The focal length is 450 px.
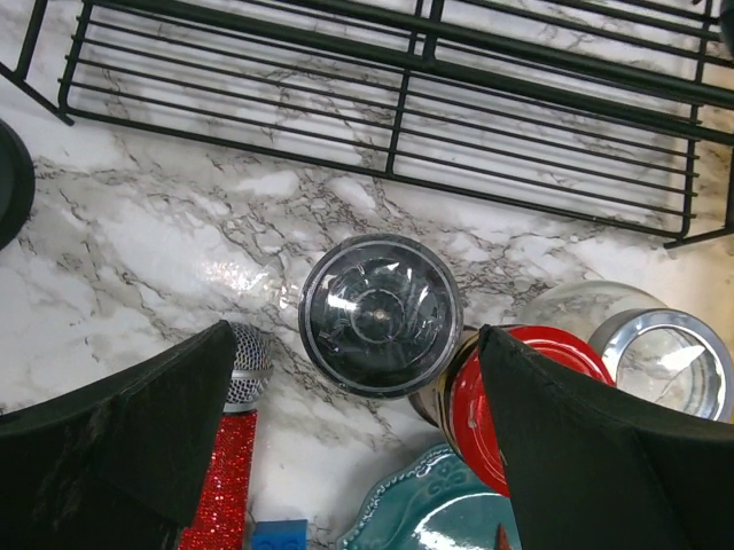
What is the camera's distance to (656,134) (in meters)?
0.328

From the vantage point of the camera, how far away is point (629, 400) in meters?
0.085

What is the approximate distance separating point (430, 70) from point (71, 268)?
254mm

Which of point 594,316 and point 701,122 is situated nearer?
point 594,316

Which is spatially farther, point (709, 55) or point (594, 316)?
point (709, 55)

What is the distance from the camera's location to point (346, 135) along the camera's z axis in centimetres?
30.9

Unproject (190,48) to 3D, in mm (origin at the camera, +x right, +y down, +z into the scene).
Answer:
(-123, -159, 305)

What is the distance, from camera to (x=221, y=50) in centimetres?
30.5

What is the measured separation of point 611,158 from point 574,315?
0.146 metres

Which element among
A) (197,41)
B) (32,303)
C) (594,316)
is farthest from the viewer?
(197,41)

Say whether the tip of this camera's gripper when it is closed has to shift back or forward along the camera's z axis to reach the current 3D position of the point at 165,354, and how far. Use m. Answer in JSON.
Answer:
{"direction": "back", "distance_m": 0.032}

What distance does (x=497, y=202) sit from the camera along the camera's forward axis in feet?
1.020

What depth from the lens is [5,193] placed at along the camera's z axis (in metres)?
0.273

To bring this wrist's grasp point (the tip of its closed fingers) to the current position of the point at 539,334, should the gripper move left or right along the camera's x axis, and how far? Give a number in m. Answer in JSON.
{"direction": "right", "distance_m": 0.070}

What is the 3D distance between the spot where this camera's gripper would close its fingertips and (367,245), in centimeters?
3.9

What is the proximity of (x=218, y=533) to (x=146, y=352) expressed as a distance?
118mm

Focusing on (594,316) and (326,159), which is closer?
(594,316)

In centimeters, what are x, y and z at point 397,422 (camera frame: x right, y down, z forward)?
(1.8, 9.3, 29.5)

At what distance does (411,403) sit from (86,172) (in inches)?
10.33

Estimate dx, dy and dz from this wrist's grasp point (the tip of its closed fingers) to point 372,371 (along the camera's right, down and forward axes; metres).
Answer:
(0.007, 0.015, 0.017)

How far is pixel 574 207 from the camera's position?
319 millimetres

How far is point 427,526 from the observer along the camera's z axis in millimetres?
282

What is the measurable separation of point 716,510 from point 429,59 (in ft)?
0.534

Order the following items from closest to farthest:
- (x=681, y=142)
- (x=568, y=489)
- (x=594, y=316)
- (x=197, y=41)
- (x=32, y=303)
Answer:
1. (x=568, y=489)
2. (x=594, y=316)
3. (x=32, y=303)
4. (x=197, y=41)
5. (x=681, y=142)

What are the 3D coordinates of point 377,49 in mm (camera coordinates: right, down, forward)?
(3, -87, 168)

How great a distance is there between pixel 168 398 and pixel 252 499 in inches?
8.41

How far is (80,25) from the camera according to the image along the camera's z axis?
29.8 cm
